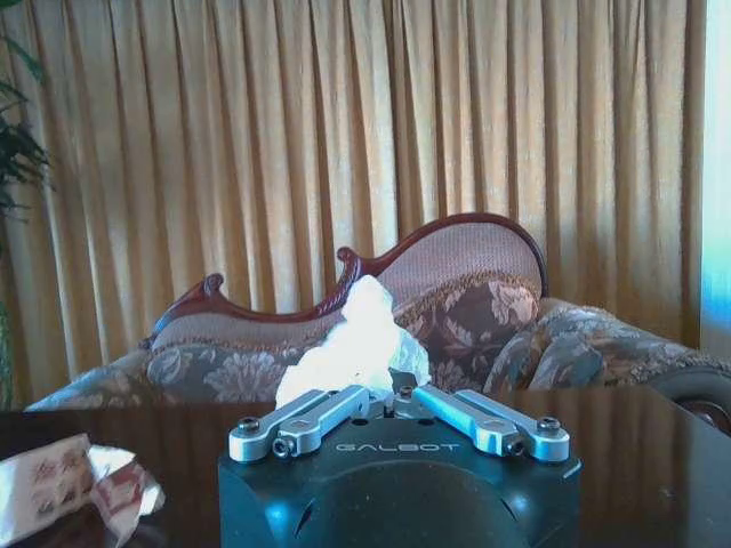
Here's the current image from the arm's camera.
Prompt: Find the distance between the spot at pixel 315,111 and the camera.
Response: It's about 230 cm away.

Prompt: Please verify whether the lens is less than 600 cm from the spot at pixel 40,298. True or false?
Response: true

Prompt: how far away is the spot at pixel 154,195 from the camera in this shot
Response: I'd say 239 cm.

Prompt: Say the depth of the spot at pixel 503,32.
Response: 225 cm, roughly.

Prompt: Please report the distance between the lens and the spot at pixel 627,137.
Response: Somewhere near 229 cm.

